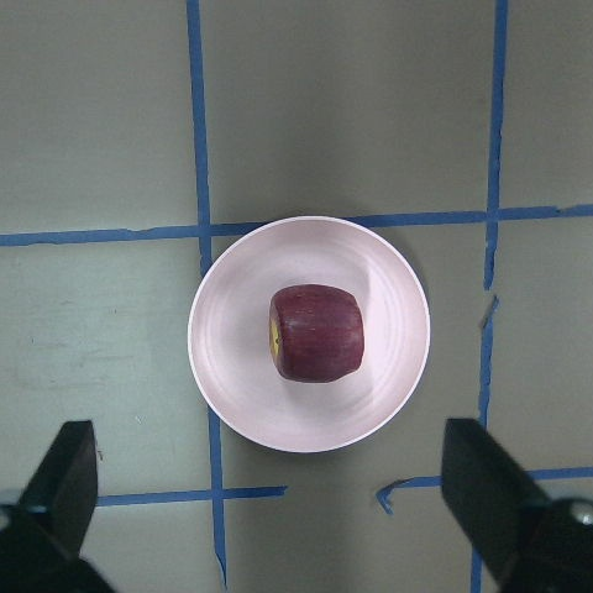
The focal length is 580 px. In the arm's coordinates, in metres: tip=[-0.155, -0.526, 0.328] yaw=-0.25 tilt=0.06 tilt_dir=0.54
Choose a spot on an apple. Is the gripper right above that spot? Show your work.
Apple: pixel (316, 332)
Spot straight below the gripper: (232, 279)
Error right in the image ≈ 0.058 m
Error up in the image ≈ -0.031 m
Image right, in the arm's axes = (cos(yaw), sin(yaw)) = (cos(-0.25), sin(-0.25)) = (0.969, -0.247)
Image up, in the arm's axes = (-sin(yaw), cos(yaw)) = (0.247, 0.969)
Move = error right · image right + error up · image up = 0.058 · (0.969, -0.247) + (-0.031) · (0.247, 0.969) = (0.049, -0.044) m
New position = tip + move = (-0.155, -0.526) + (0.049, -0.044) = (-0.106, -0.570) m
Length of the move = √(0.049² + (-0.044)²) = 0.066 m
Lined up (within 0.02 m)? 0.066 ≥ 0.02, so no
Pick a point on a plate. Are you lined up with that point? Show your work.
Plate: pixel (285, 414)
Spot straight below the gripper: (232, 279)
Error right in the image ≈ 0.046 m
Error up in the image ≈ -0.119 m
Image right, in the arm's axes = (cos(yaw), sin(yaw)) = (cos(-0.25), sin(-0.25)) = (0.969, -0.247)
Image up, in the arm's axes = (-sin(yaw), cos(yaw)) = (0.247, 0.969)
Move = error right · image right + error up · image up = 0.046 · (0.969, -0.247) + (-0.119) · (0.247, 0.969) = (0.015, -0.127) m
New position = tip + move = (-0.155, -0.526) + (0.015, -0.127) = (-0.140, -0.653) m
Length of the move = √(0.015² + (-0.127)²) = 0.128 m
Lined up (within 0.02 m)? 0.128 ≥ 0.02, so no
